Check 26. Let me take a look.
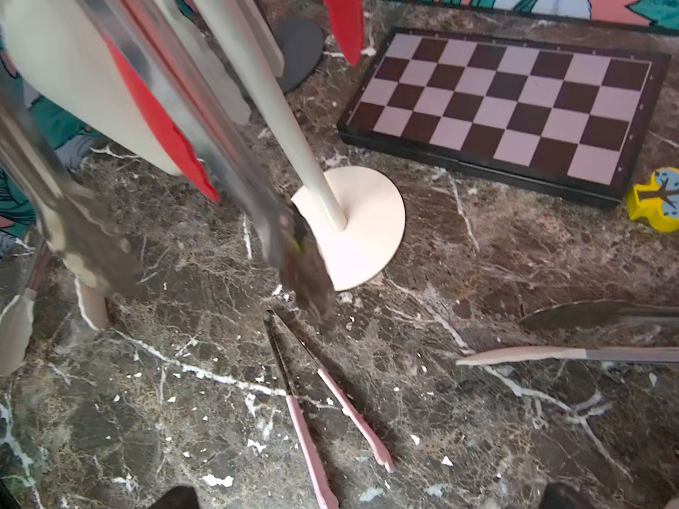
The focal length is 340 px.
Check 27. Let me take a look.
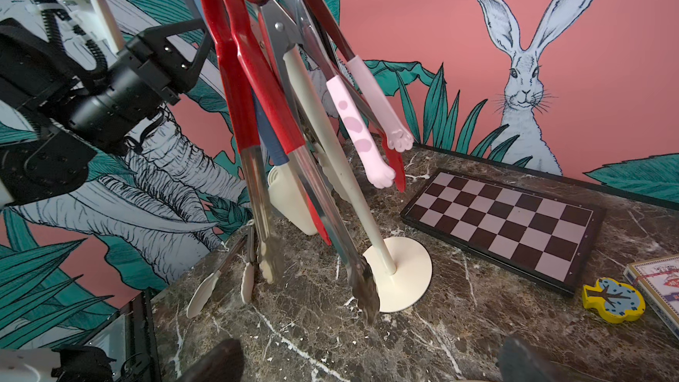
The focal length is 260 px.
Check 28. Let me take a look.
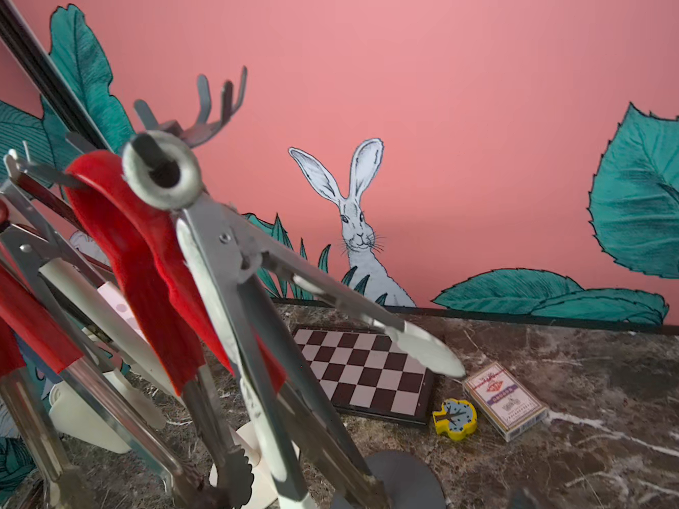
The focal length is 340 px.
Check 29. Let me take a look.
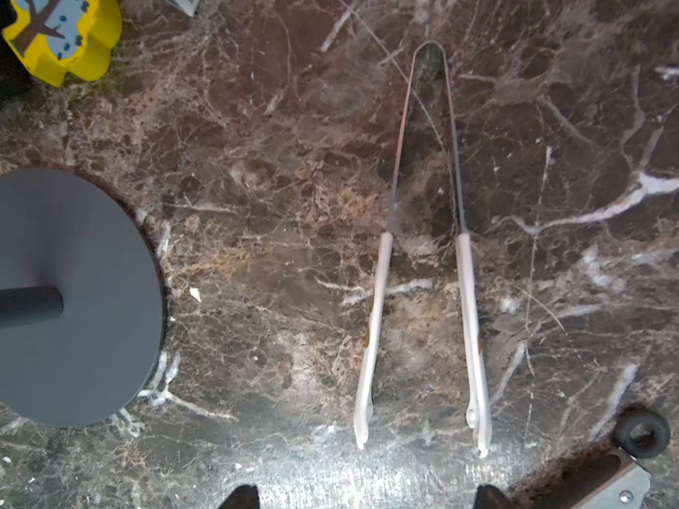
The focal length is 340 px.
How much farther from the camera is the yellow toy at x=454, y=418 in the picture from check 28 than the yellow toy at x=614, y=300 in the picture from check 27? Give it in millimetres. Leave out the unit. 136
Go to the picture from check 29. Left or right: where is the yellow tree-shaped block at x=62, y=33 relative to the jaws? left
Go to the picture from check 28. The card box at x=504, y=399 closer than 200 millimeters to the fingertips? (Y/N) N
